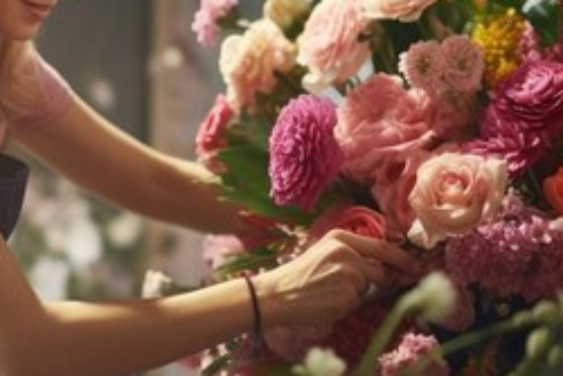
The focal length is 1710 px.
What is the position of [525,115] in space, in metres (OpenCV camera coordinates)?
(0.16, -0.05, 1.15)

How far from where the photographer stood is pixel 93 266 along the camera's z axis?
3.70 meters

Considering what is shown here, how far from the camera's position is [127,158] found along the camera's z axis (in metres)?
1.62

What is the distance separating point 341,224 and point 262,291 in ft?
0.26

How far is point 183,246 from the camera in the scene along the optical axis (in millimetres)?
4280

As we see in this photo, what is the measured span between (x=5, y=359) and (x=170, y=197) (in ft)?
1.55

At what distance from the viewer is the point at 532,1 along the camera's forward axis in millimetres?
1256

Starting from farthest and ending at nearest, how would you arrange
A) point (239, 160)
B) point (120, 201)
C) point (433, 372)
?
1. point (120, 201)
2. point (239, 160)
3. point (433, 372)

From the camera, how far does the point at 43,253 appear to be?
3.50m

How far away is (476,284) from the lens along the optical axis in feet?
3.87

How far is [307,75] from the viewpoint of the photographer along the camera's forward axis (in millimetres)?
1318

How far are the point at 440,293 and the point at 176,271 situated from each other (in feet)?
11.9

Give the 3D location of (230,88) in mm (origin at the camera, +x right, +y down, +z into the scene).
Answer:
(-41, -81, 1396)

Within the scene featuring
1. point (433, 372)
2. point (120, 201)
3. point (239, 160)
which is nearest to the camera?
point (433, 372)

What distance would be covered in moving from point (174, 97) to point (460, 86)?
3262 millimetres

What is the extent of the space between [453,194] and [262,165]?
0.23 meters

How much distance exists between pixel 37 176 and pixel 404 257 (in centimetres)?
247

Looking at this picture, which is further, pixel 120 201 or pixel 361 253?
pixel 120 201

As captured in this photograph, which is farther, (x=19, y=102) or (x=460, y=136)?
(x=19, y=102)

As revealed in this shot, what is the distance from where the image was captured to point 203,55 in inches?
177

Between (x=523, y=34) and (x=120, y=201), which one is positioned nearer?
(x=523, y=34)

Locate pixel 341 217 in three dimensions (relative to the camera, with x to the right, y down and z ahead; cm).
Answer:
(4, 2, 124)

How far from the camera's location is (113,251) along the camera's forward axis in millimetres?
3776
